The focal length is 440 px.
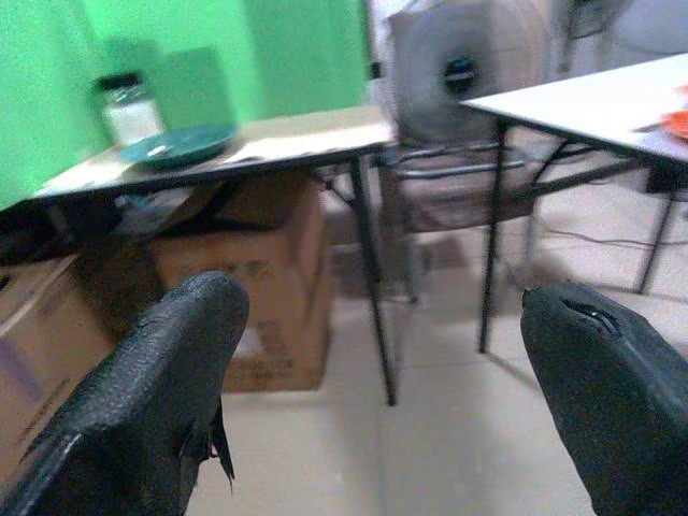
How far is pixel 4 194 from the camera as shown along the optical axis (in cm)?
74.1

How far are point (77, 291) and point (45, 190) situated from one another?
0.220 metres

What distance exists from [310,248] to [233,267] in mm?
215

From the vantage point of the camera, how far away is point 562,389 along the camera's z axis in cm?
8.5

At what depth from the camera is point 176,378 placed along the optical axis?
0.224ft

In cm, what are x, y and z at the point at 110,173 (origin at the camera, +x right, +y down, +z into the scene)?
(-44.0, -15.5, 80.7)

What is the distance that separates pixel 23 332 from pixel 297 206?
1.853 feet

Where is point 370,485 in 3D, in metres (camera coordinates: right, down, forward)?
(0.044, 0.462, 0.887)

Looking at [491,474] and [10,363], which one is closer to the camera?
[10,363]

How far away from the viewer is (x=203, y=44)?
0.927m

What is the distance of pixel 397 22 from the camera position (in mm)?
1175

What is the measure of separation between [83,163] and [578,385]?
101.2 centimetres

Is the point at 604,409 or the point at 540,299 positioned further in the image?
the point at 540,299

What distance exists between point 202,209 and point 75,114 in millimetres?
309

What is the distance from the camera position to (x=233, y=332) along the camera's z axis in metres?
0.096

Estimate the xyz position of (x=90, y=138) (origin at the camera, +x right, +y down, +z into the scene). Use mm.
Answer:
(-540, -250, 914)

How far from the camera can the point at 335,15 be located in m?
0.899

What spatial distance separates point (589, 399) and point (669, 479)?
0.017 m

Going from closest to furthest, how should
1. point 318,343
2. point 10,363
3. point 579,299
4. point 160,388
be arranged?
1. point 160,388
2. point 579,299
3. point 10,363
4. point 318,343

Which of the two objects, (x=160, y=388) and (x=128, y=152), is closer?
(x=160, y=388)

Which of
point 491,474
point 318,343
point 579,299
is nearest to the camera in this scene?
point 579,299

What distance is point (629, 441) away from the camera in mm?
68

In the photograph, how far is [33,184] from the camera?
0.789m
